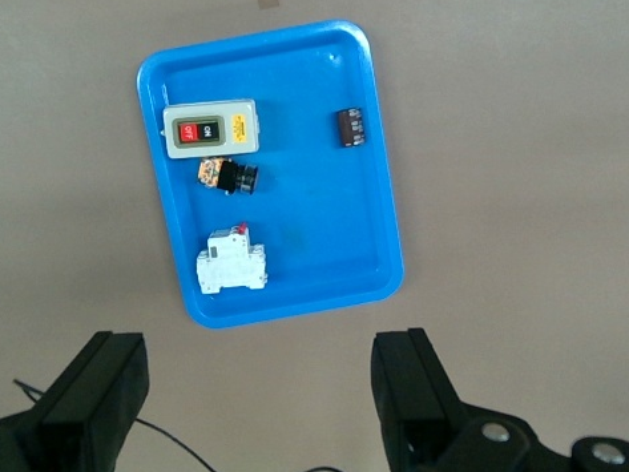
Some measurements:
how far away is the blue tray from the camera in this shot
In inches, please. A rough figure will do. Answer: around 25 in
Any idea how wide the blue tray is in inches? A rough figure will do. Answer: around 10 in
